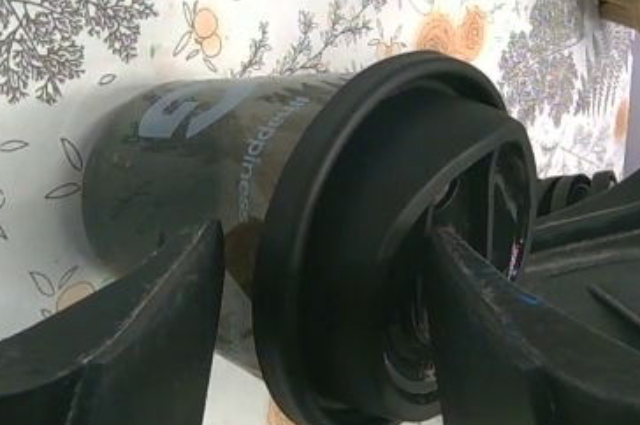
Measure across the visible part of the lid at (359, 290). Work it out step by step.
Real span ~ 8.8 cm
Endpoints: (287, 416), (484, 76)
Span in pixels = sqrt((484 - 287)**2 + (416 - 76)**2) = 393 px
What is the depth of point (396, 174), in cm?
13.1
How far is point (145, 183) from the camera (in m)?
0.175
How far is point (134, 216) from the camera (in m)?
0.177
